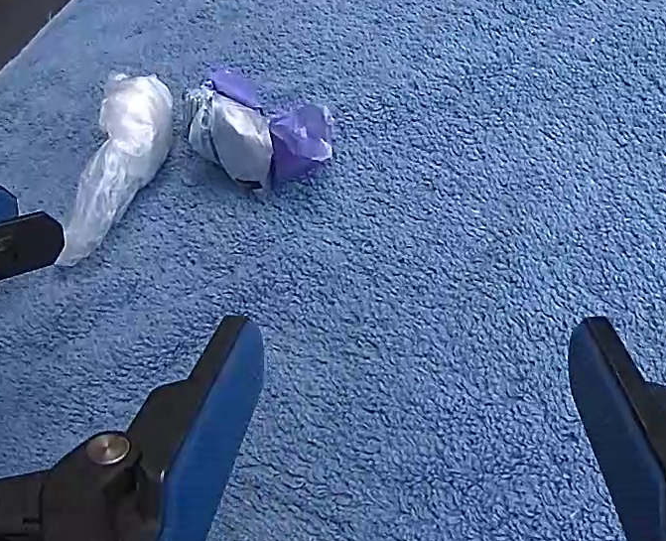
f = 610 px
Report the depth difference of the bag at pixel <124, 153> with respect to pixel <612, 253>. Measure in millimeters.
about 60 mm
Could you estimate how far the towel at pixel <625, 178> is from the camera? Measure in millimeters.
about 192 mm
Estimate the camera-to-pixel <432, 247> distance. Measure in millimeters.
about 203 mm
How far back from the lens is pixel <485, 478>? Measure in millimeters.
about 159 mm
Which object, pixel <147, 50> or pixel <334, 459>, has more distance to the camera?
pixel <147, 50>
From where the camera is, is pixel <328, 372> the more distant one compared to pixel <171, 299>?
nope
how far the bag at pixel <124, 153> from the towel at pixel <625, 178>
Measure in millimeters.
about 195 mm
